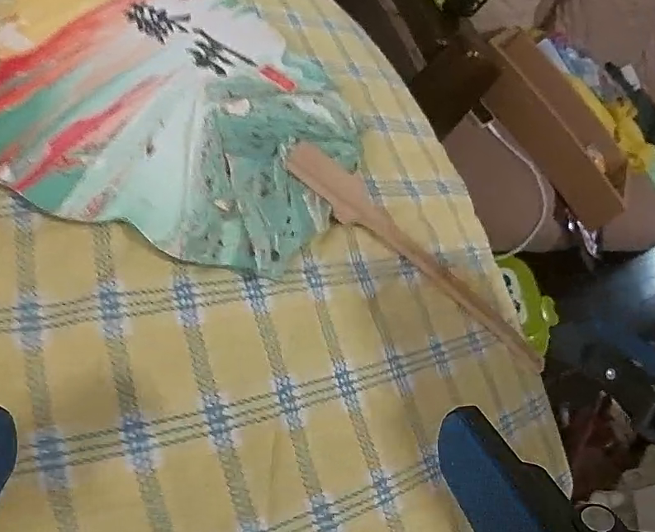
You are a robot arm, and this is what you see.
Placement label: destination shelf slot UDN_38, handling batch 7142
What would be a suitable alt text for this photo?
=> A painted, fan-shaped piece and a flat wooden stick lie on a checked tablecloth, with clutter beyond the table.
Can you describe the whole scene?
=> A table is covered with a yellow cloth patterned with blue and white checks, and a colourful painted piece and a wooden stick with a wide end rest on it. Beyond the table edge there is a cardboard box holding assorted items, a white cable and a bright green object. Dark gripper tips show along the lower edges of the view.
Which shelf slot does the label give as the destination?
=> Slot UDN_38
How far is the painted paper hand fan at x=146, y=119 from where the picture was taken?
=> about 0.205 meters
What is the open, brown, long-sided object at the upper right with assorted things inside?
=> It is a cardboard box.
